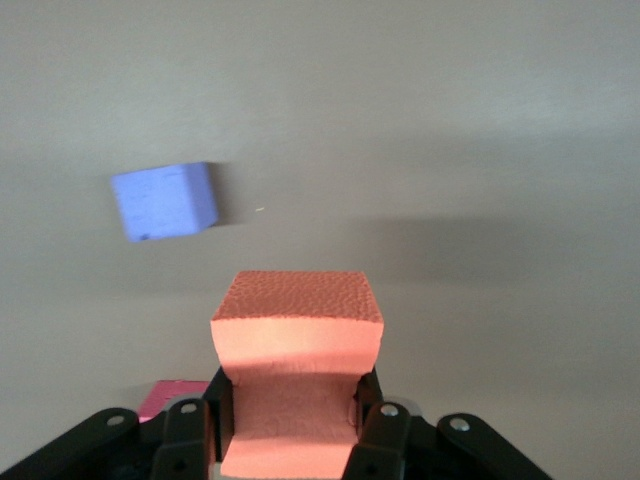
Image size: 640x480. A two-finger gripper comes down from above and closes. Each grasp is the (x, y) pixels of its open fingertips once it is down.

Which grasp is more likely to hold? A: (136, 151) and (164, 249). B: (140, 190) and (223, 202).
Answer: A

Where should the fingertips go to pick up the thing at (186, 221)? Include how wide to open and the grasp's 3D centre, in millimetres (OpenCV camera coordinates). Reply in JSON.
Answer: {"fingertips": [[147, 152], [187, 244]], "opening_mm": 88, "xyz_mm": [-139, -40, 345]}

